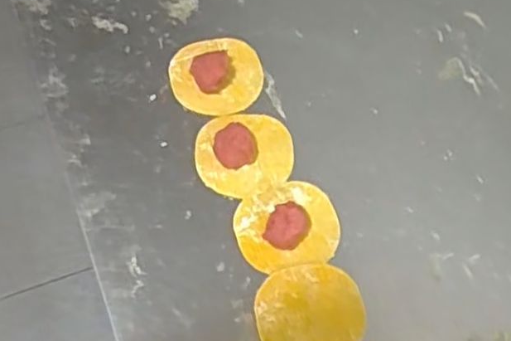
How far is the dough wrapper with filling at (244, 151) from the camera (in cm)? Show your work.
Endpoints: (194, 157), (294, 157)
Real size: about 8.5 cm
Apparent size = 294 - 194 = 100 px
Focal length: about 660 px
Depth = focal length * real size / apparent size = 660 * 8.5 / 100 = 56.1 cm
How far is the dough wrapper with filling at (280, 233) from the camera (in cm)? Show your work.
Endpoints: (233, 227), (341, 227)
Real size: about 8.6 cm
Apparent size = 341 - 233 = 108 px
Depth = focal length * real size / apparent size = 660 * 8.6 / 108 = 52.6 cm
